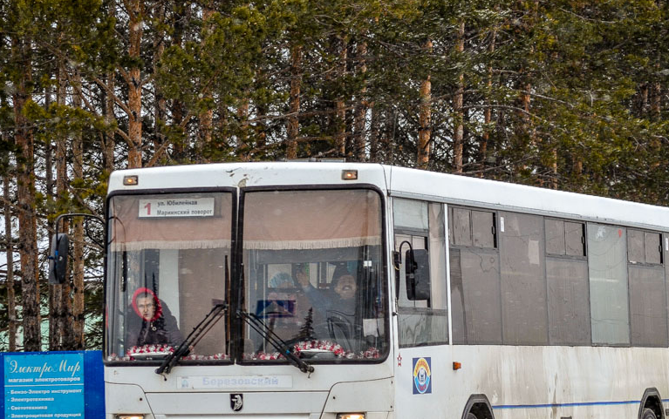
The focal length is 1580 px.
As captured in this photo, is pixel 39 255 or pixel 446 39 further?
pixel 39 255

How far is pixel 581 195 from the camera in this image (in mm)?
17111

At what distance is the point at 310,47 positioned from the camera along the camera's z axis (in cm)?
2746

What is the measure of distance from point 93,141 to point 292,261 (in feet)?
48.2

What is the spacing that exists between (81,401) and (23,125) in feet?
29.7

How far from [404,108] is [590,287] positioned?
12891 millimetres

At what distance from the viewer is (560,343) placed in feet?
53.7

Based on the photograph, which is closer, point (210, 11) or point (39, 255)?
point (210, 11)

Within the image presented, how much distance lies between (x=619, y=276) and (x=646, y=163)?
14183mm

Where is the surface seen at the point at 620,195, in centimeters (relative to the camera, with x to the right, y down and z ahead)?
(603, -30, 3320)

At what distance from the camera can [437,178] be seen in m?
14.2

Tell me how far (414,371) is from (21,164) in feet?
55.1

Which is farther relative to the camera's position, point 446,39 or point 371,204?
point 446,39

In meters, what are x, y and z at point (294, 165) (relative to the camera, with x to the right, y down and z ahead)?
(-0.34, -0.37, 13.34)

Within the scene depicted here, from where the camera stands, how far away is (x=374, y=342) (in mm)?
12923

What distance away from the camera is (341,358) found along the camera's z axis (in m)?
12.9

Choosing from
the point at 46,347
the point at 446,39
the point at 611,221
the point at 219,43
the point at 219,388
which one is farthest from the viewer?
the point at 46,347

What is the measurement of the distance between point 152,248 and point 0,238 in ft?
97.7

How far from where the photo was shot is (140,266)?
44.1 feet

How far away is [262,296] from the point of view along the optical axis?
1309 cm

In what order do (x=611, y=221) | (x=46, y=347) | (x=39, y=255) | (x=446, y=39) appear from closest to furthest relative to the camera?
(x=611, y=221) < (x=446, y=39) < (x=39, y=255) < (x=46, y=347)

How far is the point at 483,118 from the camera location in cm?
3393

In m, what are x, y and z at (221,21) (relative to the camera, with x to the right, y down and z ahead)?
(-1.66, -2.76, 23.31)
